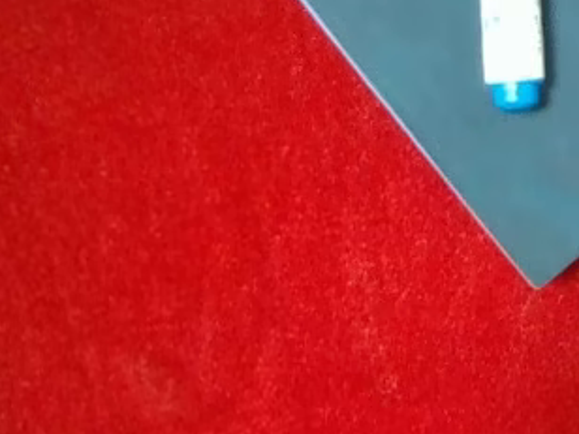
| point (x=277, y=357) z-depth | 35.3 cm |
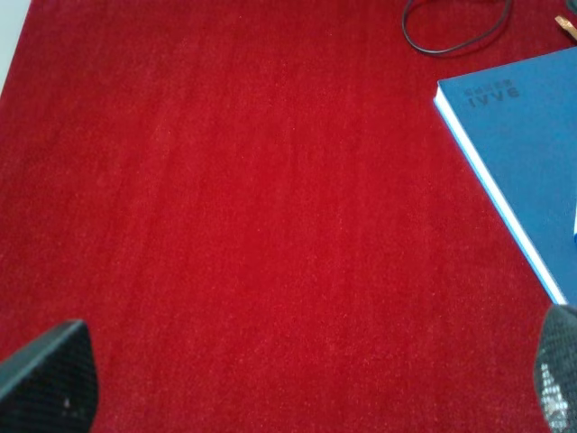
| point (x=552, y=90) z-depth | 42.2 cm |
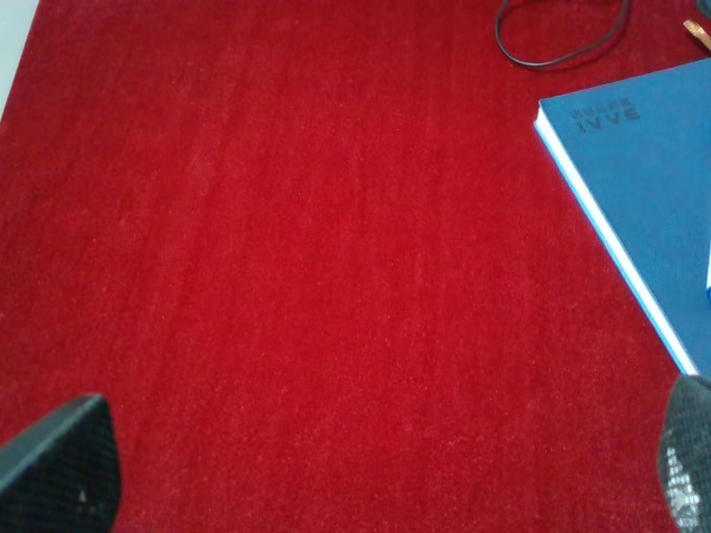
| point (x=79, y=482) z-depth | 10.4 cm |
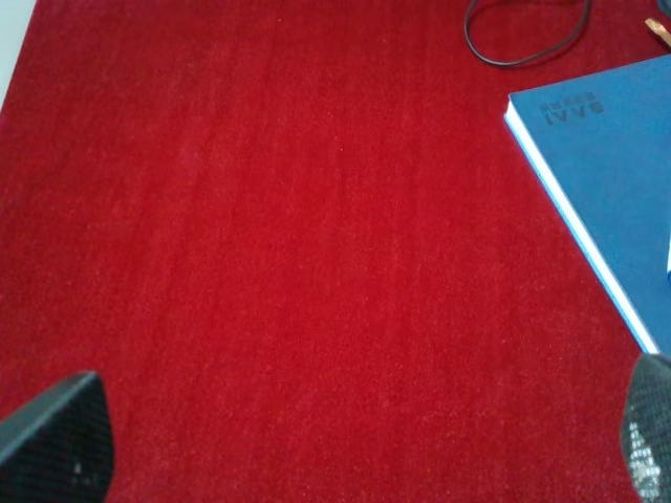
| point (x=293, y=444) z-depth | 34.1 cm |
